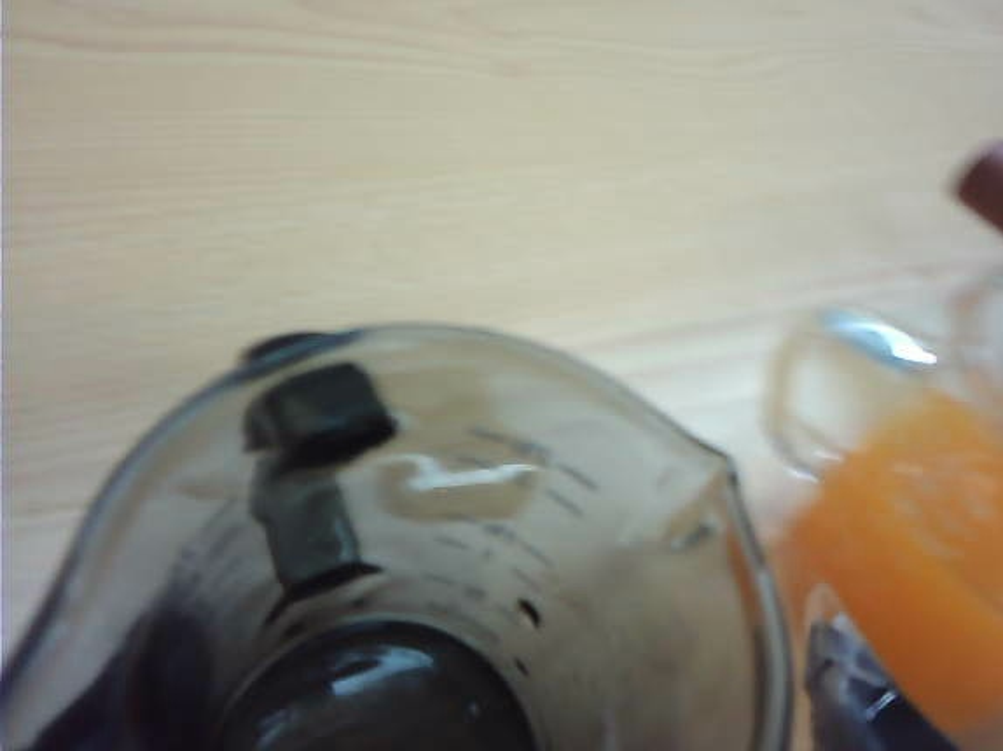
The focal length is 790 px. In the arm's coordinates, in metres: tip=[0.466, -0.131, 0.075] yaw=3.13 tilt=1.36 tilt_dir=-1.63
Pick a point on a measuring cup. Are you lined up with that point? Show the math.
Measuring cup: at (332, 594)
Going straight down, the gripper lands at: (463, 744)
Offset right in the image ~ -0.022 m
Offset up in the image ~ 0.019 m
Image right, in the arm's axes = (cos(yaw), sin(yaw)) = (cos(3.13), sin(3.13)) = (-1.000, 0.012)
Image up, in the arm's axes = (-sin(yaw), cos(yaw)) = (-0.012, -1.000)
Move = offset right * image right + offset up * image up = -0.022 * (-1.000, 0.012) + 0.019 * (-0.012, -1.000) = (0.022, -0.019) m
Target = tip + move = (0.466, -0.131) + (0.022, -0.019) = (0.488, -0.150) m
Distance to move = sqrt(0.022**2 + (-0.019)**2) = 0.029 m
Lined up (within 0.02 m)? 0.029 >= 0.02, so no
